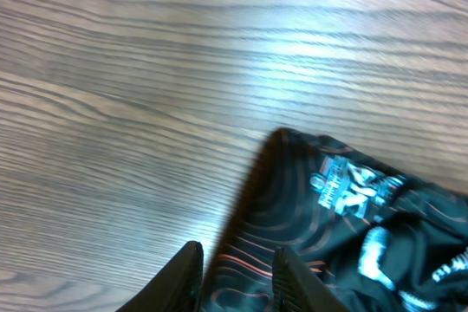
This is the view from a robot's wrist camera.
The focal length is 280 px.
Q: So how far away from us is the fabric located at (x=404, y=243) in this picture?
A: Roughly 0.197 metres from the viewpoint.
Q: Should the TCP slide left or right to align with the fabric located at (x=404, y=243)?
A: It's right for the fabric located at (x=404, y=243).
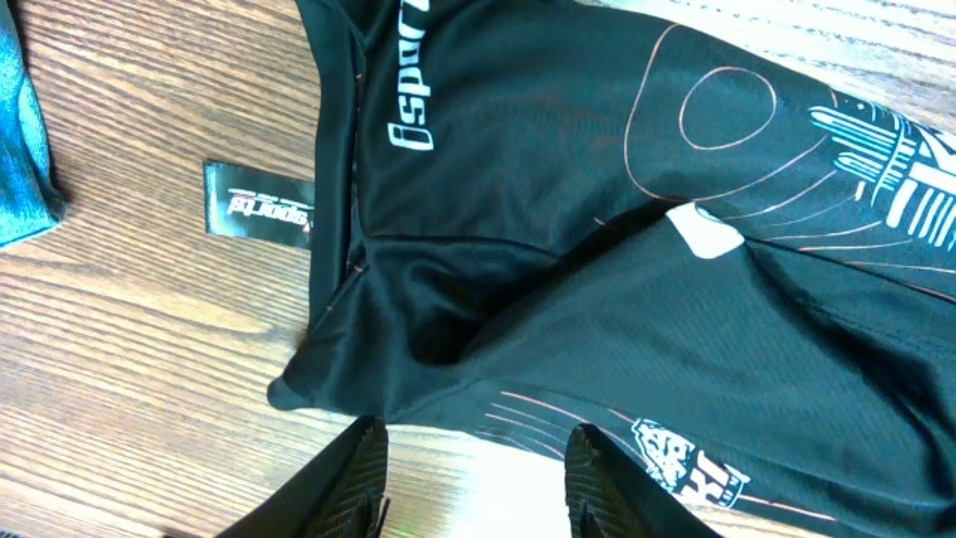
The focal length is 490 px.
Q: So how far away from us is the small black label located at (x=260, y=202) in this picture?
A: Roughly 0.190 metres from the viewpoint.
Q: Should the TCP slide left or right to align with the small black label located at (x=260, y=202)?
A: It's left for the small black label located at (x=260, y=202).
